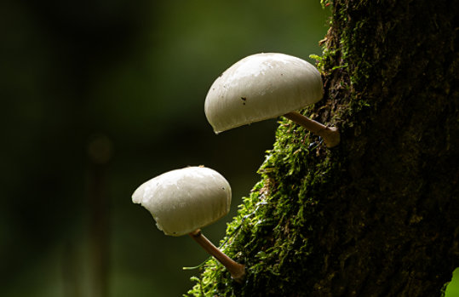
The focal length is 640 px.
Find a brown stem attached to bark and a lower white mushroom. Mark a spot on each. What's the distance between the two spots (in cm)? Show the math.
Brown stem attached to bark: pixel (316, 128), depth ≈ 25.3 cm
Lower white mushroom: pixel (189, 207), depth ≈ 24.1 cm
Offset in the image plane ≈ 5.8 cm
Depth offset = 25.3 - 24.1 = 1.2 cm
Total distance = sqrt(offset in the image plane^2 + depth offset^2) = sqrt(5.8^2 + 1.2^2) = 5.9 cm
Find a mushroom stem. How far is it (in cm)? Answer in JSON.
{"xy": [220, 256], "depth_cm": 26.0}
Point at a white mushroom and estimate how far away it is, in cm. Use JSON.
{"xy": [267, 94], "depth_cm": 23.3}
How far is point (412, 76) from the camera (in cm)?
24.3
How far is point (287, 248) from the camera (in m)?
0.262
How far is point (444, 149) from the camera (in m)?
0.241
